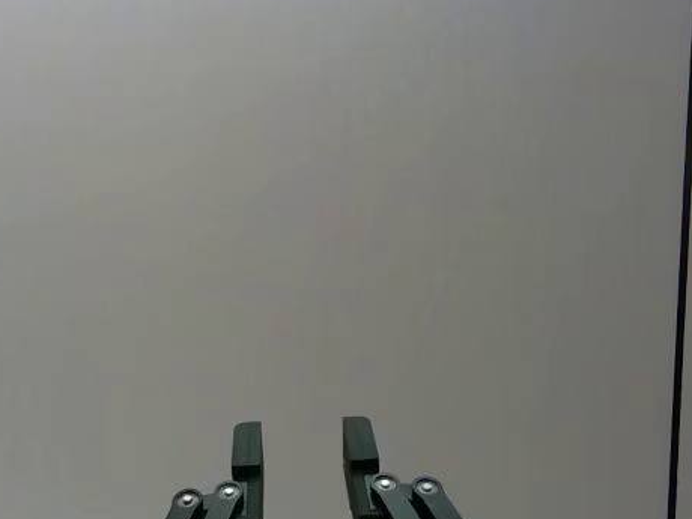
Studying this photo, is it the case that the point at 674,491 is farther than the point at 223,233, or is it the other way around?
the point at 223,233

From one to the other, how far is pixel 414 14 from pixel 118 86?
0.22 metres

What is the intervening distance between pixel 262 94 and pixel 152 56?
9.5 cm

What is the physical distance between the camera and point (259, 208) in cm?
40.7

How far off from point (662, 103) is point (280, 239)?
24.1 cm

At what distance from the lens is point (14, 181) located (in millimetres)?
448

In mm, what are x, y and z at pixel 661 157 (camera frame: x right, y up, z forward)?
(177, 58, 353)

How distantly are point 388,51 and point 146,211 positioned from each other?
0.20 m

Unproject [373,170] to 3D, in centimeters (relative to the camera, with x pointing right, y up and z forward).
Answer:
(1.7, 5.8, 39.0)

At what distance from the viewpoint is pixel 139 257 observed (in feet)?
1.40

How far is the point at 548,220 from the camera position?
0.36 meters

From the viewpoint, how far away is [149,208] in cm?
42.6

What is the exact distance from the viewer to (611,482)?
0.35 metres

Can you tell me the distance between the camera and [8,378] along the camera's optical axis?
0.45 metres

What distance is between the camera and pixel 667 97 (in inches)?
13.90

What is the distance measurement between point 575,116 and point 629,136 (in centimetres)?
3.1

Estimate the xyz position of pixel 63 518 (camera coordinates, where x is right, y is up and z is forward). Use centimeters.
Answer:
(-21.6, -19.9, 43.1)

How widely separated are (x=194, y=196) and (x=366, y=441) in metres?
0.30

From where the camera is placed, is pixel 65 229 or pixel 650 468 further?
pixel 65 229

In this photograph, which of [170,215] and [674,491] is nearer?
[674,491]

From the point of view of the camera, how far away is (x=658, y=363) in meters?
0.35
